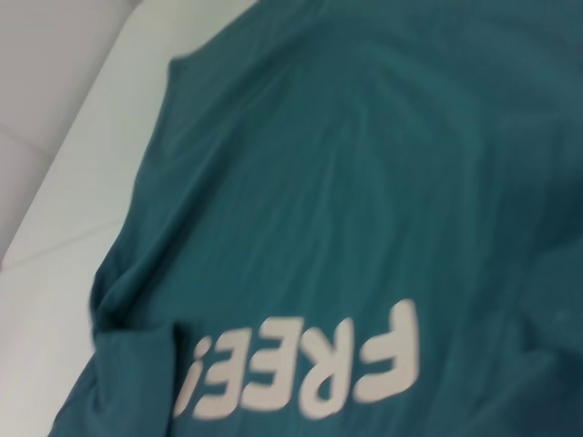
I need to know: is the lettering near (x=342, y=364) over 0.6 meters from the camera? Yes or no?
No.
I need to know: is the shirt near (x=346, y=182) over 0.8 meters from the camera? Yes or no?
No.
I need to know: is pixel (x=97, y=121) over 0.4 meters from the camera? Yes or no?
Yes.
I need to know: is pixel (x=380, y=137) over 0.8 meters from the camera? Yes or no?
No.
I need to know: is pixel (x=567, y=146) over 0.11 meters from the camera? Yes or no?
Yes.
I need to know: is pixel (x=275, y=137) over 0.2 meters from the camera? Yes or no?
Yes.
